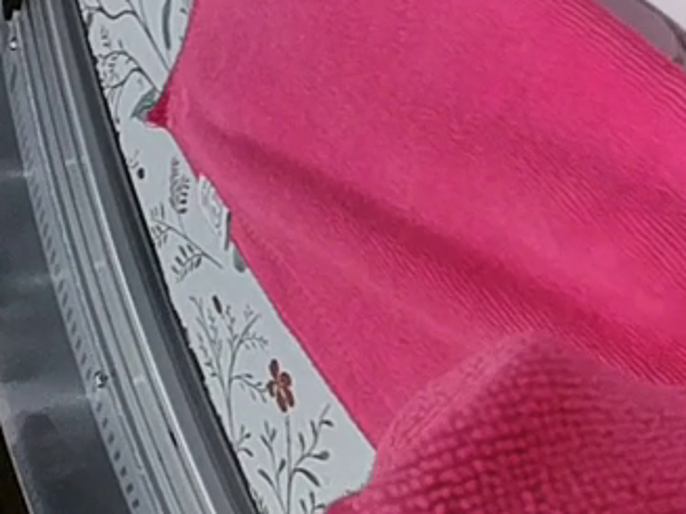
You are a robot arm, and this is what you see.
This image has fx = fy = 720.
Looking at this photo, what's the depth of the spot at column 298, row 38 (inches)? 8.5 in
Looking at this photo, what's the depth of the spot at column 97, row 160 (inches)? 15.3 in
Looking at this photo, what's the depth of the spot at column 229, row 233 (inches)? 10.9 in
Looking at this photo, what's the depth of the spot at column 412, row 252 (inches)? 7.4 in
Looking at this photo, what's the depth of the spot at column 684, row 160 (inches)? 4.9 in
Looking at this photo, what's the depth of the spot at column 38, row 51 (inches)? 18.4 in
